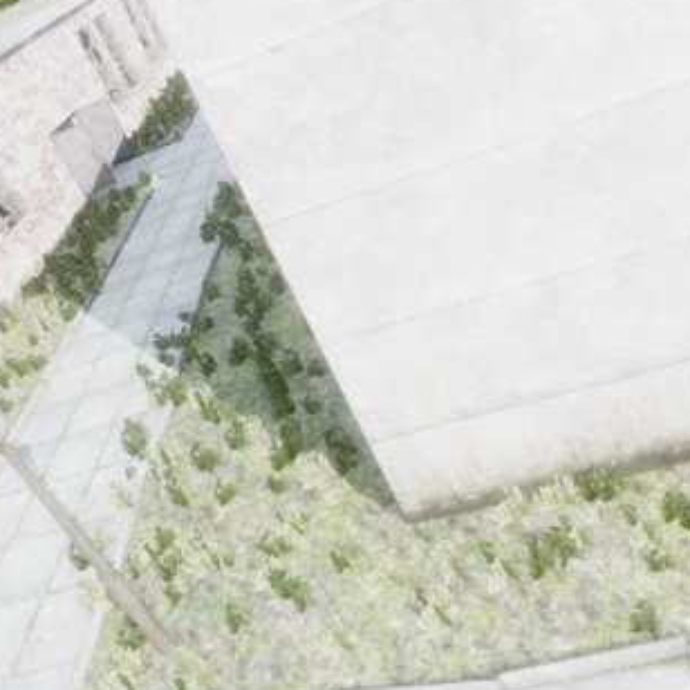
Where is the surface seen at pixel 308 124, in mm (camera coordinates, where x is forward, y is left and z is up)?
(5424, 297, 1752)

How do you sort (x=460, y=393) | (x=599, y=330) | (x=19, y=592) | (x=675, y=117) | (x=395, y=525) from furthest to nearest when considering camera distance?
(x=19, y=592), (x=395, y=525), (x=460, y=393), (x=599, y=330), (x=675, y=117)

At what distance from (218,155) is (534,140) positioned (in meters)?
16.4

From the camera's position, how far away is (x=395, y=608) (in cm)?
764

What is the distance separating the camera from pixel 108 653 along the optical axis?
851 centimetres

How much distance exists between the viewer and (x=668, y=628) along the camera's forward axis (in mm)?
6608

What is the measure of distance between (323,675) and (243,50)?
5.76 metres

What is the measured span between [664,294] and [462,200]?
2.02m

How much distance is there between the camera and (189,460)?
10467 millimetres

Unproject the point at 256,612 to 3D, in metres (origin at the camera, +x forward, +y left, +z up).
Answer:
(8.20, 0.97, -2.74)

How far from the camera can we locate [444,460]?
768cm

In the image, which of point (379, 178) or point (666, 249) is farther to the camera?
point (666, 249)

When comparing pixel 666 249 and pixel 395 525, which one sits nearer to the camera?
pixel 666 249

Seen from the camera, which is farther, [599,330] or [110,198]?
[110,198]

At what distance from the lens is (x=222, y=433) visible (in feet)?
34.9

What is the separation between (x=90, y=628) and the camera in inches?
341

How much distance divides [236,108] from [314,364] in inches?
225

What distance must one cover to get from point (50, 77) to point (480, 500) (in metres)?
20.2

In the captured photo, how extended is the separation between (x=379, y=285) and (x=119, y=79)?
2436 centimetres

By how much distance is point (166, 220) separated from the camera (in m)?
18.0

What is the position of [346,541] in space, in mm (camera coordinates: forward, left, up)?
(8456, 18, -2074)

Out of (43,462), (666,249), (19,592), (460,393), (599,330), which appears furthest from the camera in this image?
(43,462)

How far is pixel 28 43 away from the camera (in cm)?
2075
